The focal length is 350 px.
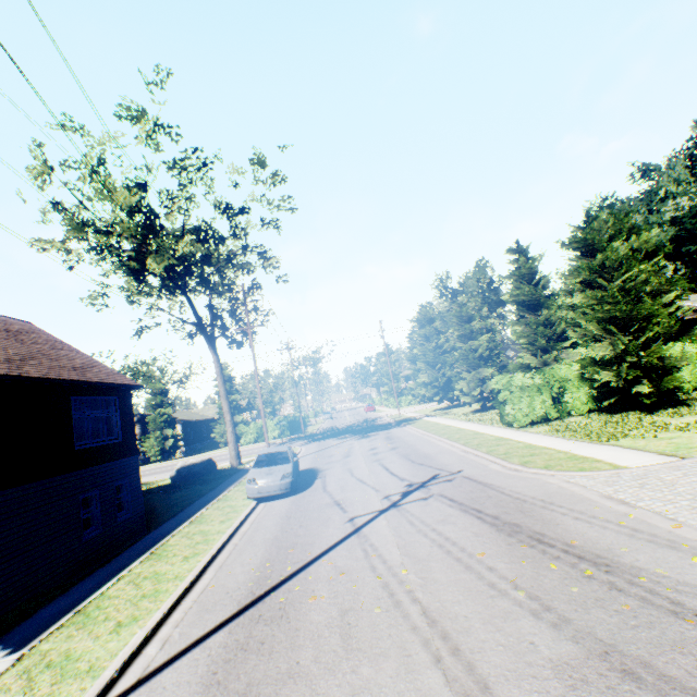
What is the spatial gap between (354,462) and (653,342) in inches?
839

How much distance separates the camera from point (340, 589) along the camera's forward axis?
603 centimetres

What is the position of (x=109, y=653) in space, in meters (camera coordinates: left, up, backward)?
(3.65, -4.66, -5.32)

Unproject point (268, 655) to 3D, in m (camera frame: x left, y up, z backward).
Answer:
(1.09, -4.18, -4.75)

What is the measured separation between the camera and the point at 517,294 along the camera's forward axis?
25.3 metres

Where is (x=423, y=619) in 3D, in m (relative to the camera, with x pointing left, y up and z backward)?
(-1.04, -3.77, -4.85)

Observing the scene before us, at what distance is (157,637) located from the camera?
5.71 m

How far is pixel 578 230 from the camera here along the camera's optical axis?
17.3 meters

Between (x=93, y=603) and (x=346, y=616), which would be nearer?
(x=346, y=616)

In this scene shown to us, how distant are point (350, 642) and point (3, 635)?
6948 millimetres

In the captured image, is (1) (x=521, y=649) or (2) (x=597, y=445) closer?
(1) (x=521, y=649)

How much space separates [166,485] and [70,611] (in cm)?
1741

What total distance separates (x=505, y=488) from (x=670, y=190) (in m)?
73.4

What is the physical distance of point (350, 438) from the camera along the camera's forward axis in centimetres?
2881

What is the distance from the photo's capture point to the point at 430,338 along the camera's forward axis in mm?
38688

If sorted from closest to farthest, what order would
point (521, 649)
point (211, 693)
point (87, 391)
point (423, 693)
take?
point (423, 693)
point (521, 649)
point (211, 693)
point (87, 391)

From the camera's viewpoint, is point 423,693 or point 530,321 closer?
point 423,693

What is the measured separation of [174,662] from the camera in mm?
4996

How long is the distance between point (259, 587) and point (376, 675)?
11.3 feet

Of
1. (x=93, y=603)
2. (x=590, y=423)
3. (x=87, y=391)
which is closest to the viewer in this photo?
(x=93, y=603)

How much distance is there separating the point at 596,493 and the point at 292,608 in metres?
6.96

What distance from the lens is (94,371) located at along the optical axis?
1596 centimetres

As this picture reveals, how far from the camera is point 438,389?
38188 millimetres
